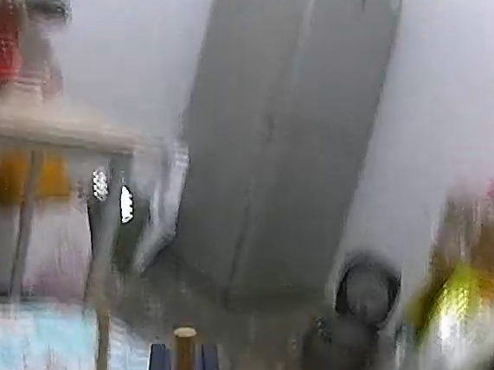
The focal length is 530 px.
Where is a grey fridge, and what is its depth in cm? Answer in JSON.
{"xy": [307, 5], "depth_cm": 190.0}
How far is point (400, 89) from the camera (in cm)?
230.2
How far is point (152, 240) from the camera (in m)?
2.370
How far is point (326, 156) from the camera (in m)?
2.248
